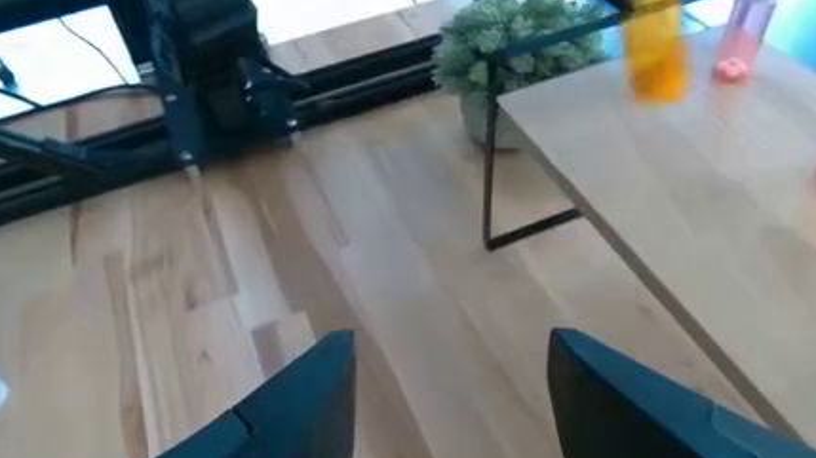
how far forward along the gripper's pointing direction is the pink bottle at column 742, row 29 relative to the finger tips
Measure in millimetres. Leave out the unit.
308
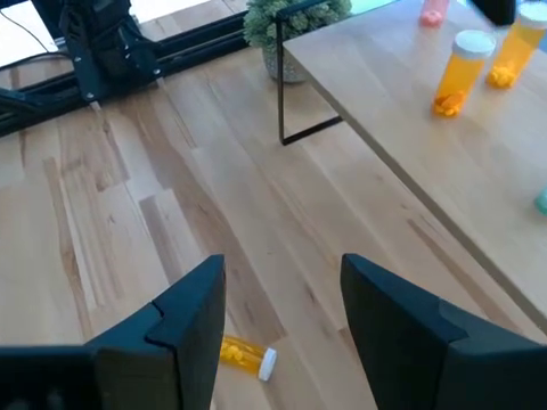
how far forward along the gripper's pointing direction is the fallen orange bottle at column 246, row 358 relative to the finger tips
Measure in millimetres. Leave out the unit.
175
